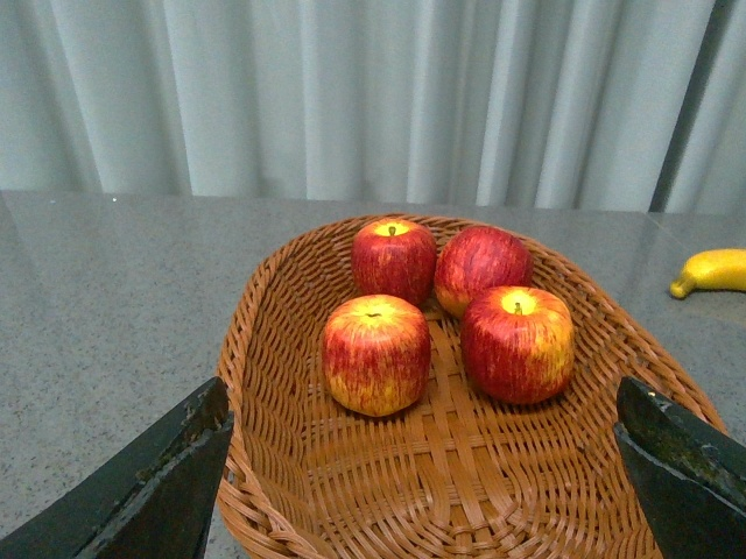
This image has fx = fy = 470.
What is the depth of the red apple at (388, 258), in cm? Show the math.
Real size ~ 6.4 cm
Opposite edges: (351, 253), (435, 266)
Apparent size = sqrt((435 - 351)**2 + (266 - 253)**2) = 85 px
Depth = focal length * real size / apparent size = 470 * 6.4 / 85 = 35.4 cm
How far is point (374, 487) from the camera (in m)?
0.240
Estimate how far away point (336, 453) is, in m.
0.258
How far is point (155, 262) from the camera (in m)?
0.480
